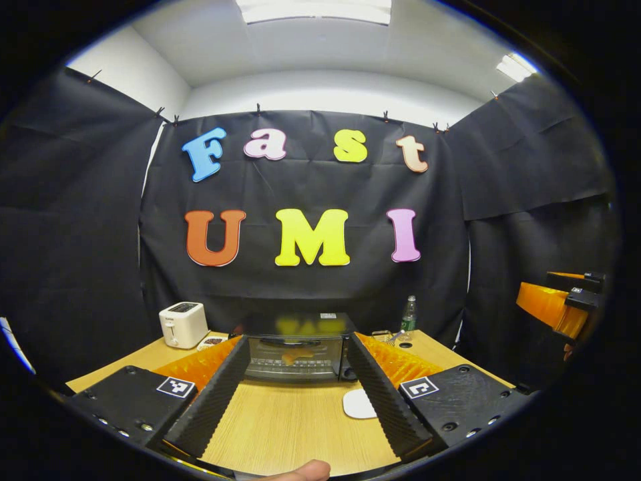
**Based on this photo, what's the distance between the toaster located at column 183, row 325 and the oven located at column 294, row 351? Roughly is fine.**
16 inches.

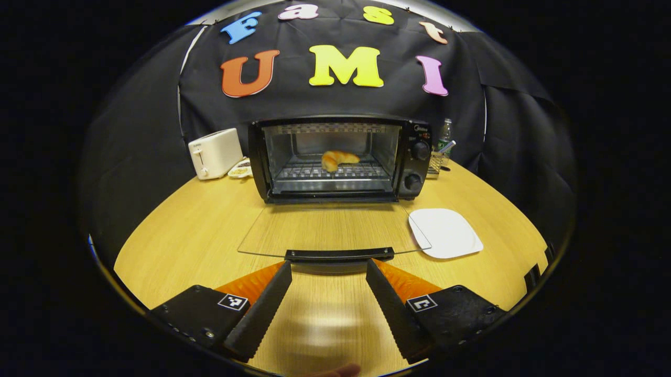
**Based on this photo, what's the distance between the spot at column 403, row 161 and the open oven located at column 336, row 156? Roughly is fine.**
6 inches.

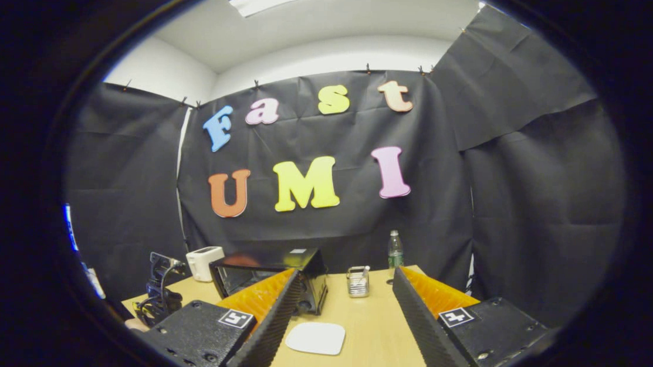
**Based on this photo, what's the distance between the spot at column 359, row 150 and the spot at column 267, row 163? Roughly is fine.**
21 inches.

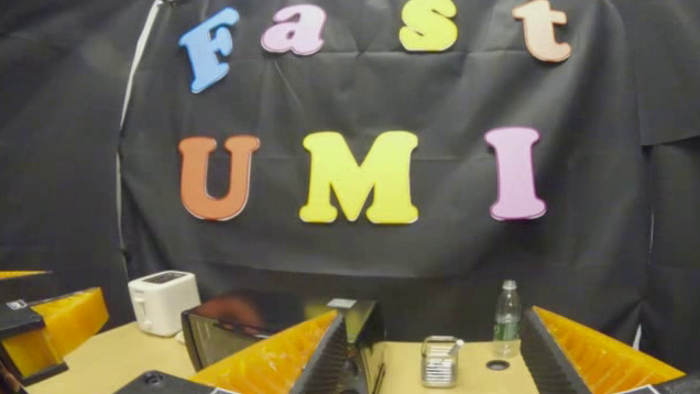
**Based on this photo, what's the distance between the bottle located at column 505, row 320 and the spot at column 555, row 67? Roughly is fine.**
36 inches.

